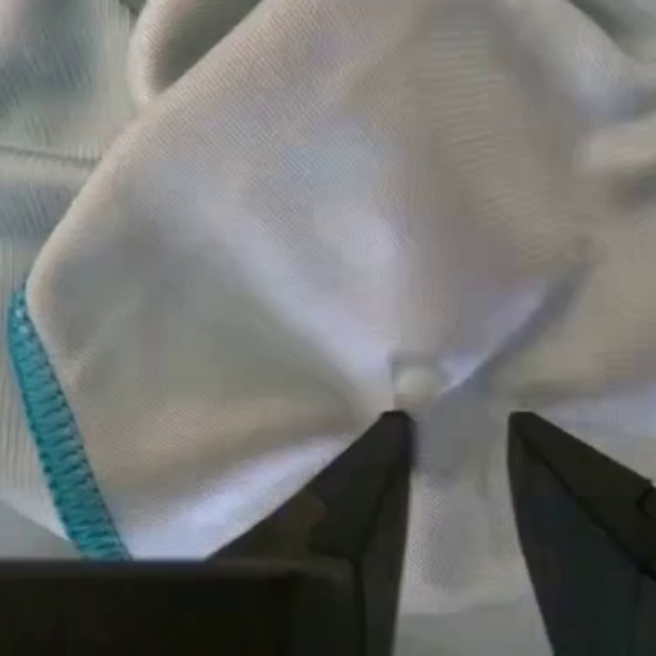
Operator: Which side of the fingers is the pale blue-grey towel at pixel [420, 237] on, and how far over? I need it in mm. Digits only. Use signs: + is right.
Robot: -8
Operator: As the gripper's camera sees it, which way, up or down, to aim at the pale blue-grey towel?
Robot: up
